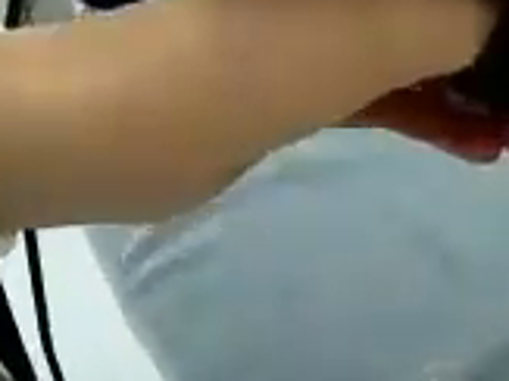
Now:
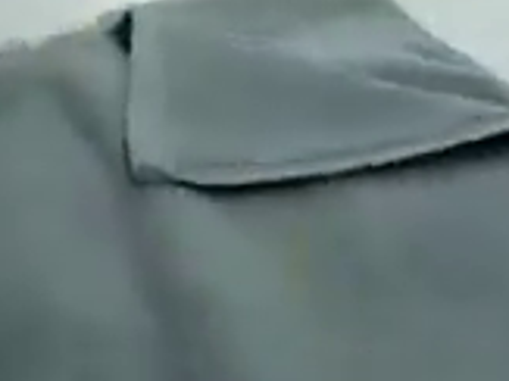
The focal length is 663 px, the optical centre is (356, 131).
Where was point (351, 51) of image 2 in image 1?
hidden
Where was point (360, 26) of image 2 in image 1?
hidden
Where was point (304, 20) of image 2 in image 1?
hidden
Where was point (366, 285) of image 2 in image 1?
hidden
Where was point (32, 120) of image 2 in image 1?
hidden
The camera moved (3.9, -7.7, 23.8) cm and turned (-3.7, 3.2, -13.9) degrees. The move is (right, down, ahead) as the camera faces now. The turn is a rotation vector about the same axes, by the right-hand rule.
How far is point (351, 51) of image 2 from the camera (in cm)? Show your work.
Same point in image 1: hidden, so can't triangulate
Depth ≈ 29.7 cm
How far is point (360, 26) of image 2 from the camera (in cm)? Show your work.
Same point in image 1: hidden, so can't triangulate
Depth ≈ 31.4 cm
